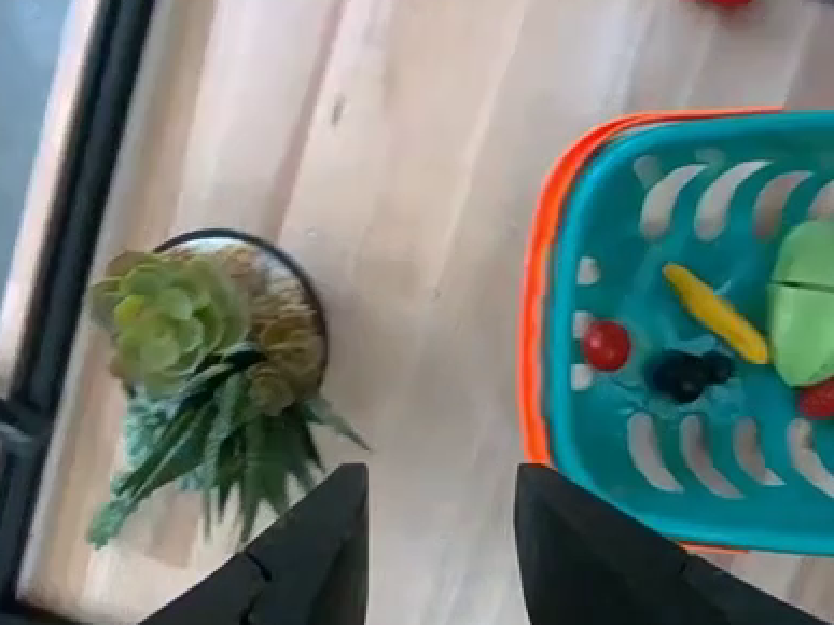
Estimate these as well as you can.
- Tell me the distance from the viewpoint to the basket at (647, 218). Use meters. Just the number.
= 0.348
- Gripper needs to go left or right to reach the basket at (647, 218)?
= right
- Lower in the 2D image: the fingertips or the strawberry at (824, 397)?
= the fingertips
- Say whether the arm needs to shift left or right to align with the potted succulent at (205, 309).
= left
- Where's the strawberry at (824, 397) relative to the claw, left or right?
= right
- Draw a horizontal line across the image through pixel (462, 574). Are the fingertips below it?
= no
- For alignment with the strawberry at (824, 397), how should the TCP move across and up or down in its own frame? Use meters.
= right by 0.200, down by 0.068
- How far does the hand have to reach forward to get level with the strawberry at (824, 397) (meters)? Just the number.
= 0.218
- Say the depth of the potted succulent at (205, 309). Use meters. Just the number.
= 0.299
